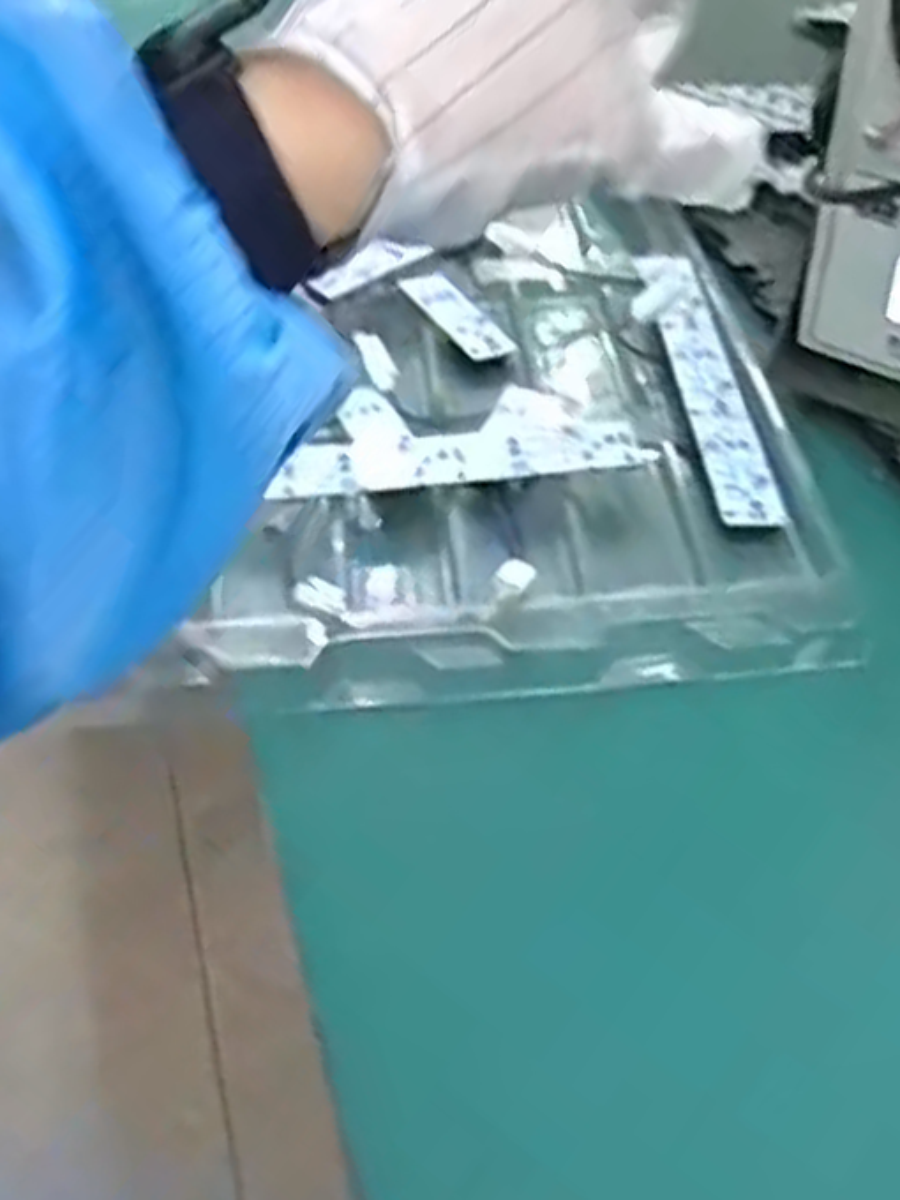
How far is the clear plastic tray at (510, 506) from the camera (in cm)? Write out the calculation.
Edge pixels: (150, 657), (860, 657)
Real size ≈ 29.5 cm
Size in the image = 860 - 150 = 710 px
Focal length ≈ 1330 px
Depth = focal length × real size / size in the image = 1330 × 29.5 / 710 = 55.3 cm
